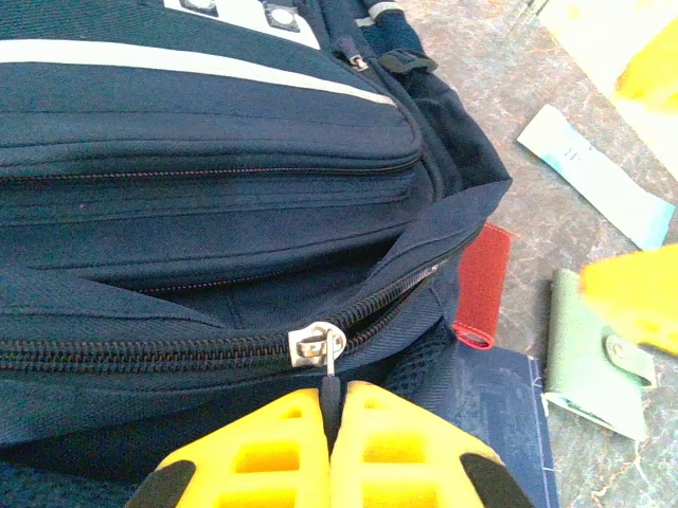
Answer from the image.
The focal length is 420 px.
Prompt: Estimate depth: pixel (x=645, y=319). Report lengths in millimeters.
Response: Roughly 167 mm from the viewpoint.

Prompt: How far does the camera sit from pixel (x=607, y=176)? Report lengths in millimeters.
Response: Pixel (x=607, y=176) sits about 419 mm away.

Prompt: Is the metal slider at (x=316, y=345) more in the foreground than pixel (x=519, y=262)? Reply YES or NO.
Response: YES

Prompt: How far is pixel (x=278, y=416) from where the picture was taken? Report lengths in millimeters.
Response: The camera is 77 mm from pixel (x=278, y=416).

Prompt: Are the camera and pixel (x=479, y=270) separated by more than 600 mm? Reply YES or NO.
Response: NO

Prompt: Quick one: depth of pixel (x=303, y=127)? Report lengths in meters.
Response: Estimated at 0.179 m.

